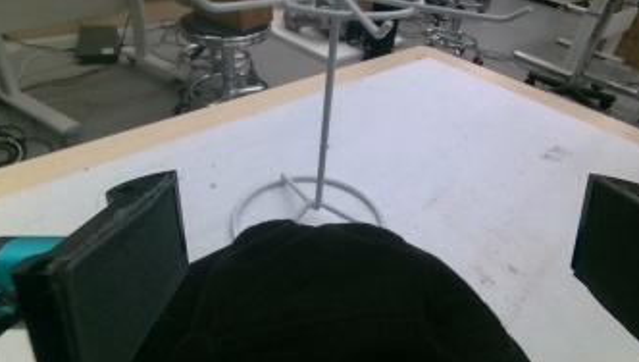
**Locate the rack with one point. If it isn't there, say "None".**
(326, 129)

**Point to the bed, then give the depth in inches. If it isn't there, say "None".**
None

